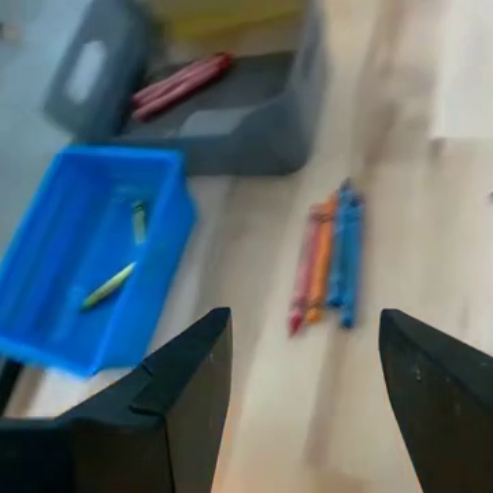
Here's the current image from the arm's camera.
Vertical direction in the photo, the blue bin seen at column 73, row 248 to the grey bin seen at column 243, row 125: up.
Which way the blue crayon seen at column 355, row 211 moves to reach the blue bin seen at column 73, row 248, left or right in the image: left.
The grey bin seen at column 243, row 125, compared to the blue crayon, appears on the left side in the image.
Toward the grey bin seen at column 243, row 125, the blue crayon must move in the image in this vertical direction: up.
